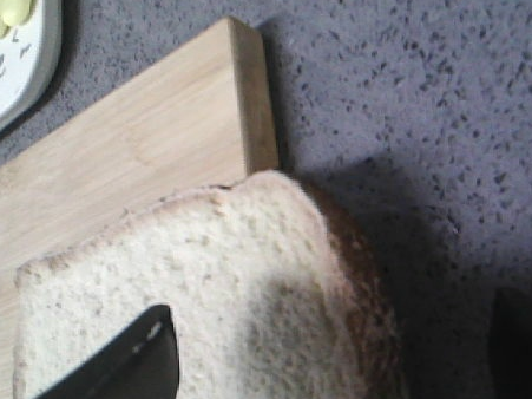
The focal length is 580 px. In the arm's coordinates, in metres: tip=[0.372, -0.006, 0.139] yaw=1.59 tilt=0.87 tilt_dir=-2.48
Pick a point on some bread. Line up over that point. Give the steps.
Bread: pixel (225, 314)
Spot straight below the gripper: (364, 341)
Offset right in the image ~ -0.039 m
Offset up in the image ~ 0.009 m
Image right, in the arm's axes = (cos(yaw), sin(yaw)) = (cos(1.59), sin(1.59)) = (-0.019, 1.000)
Image up, in the arm's axes = (-sin(yaw), cos(yaw)) = (-1.000, -0.019)
Move = offset right * image right + offset up * image up = -0.039 * (-0.019, 1.000) + 0.009 * (-1.000, -0.019) = (-0.008, -0.039) m
Target = tip + move = (0.372, -0.006) + (-0.008, -0.039) = (0.364, -0.045) m
Distance to move = sqrt((-0.008)**2 + (-0.039)**2) = 0.040 m
Lined up to begin with (within 0.02 m)? 0.040 >= 0.02, so no
